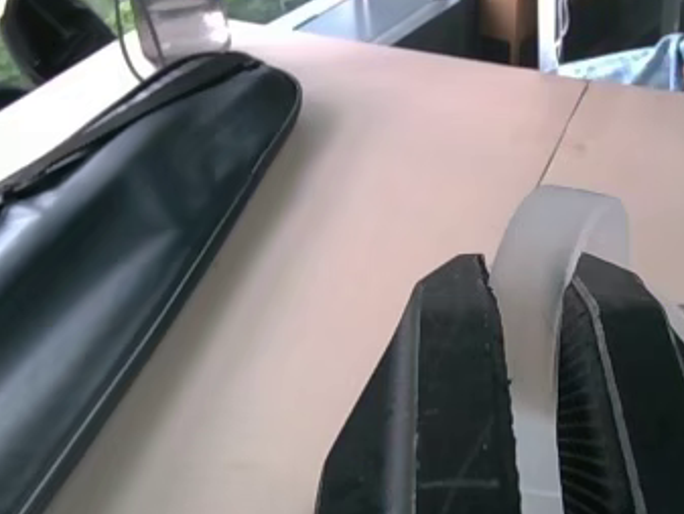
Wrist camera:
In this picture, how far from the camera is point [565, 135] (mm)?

Its depth is about 480 mm.

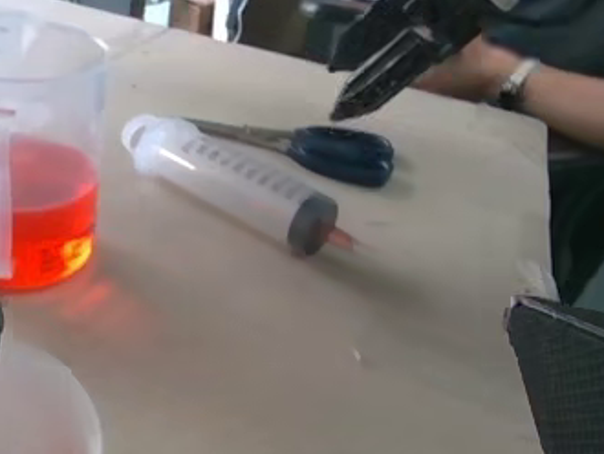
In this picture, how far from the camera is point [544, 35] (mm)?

Its depth is about 906 mm.

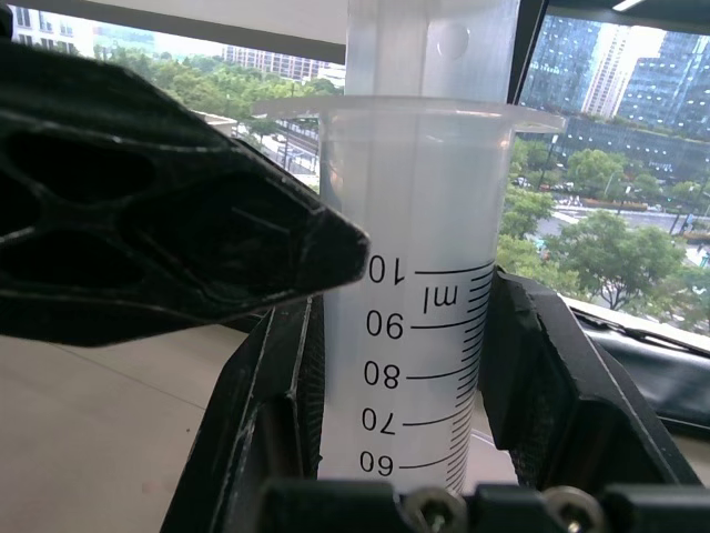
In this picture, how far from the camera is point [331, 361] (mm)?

Its depth is about 86 mm.

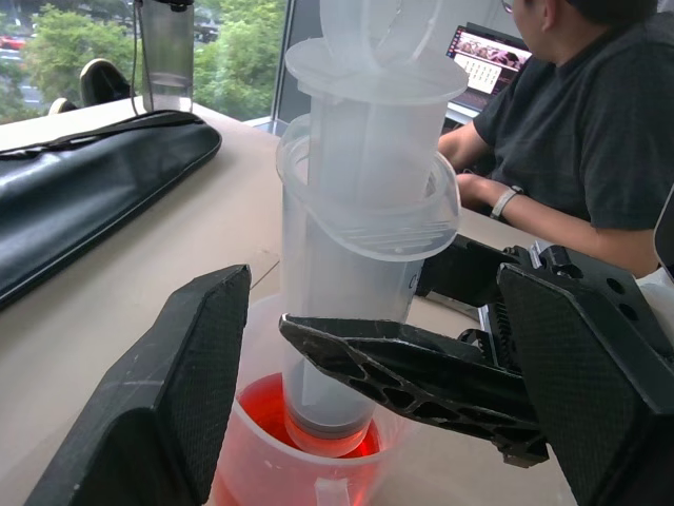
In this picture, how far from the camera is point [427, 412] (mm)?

Its depth is about 108 mm.

